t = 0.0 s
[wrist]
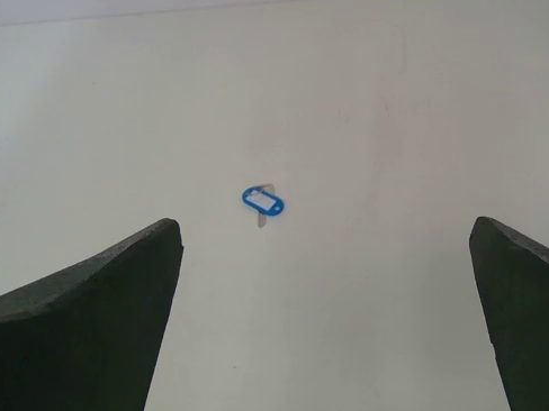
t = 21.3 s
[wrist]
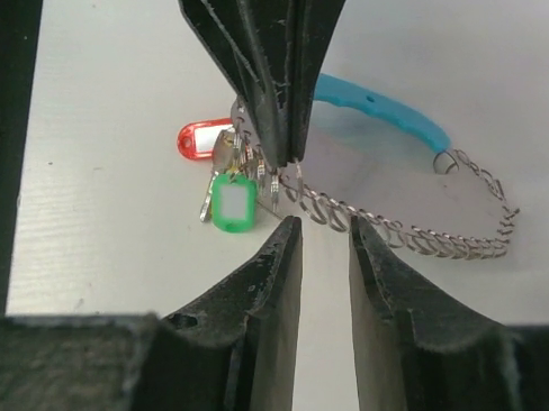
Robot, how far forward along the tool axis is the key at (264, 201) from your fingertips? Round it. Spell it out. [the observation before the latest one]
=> eight inches
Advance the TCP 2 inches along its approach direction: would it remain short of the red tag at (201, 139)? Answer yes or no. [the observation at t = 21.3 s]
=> yes
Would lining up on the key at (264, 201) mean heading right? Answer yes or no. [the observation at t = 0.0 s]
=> no
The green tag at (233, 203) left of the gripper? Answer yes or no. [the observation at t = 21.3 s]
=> yes
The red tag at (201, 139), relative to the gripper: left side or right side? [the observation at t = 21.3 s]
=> left
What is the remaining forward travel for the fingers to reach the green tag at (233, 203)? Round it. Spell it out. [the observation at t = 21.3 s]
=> three inches
